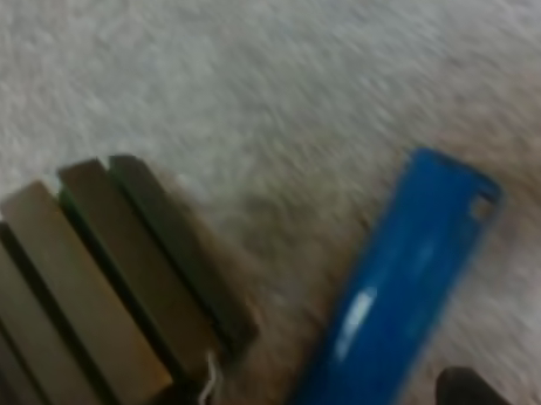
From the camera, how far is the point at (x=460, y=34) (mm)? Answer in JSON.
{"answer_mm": 132}
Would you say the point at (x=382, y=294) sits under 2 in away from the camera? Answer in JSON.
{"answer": false}
